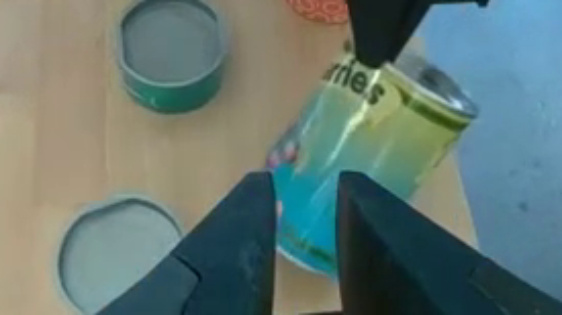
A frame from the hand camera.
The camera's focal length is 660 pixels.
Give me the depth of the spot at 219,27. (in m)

0.370 m

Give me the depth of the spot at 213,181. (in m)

0.368 m

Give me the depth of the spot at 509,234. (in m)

1.322 m

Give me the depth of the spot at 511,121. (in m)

1.429 m

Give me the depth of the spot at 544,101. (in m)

1.460 m

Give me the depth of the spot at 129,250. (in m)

0.317 m

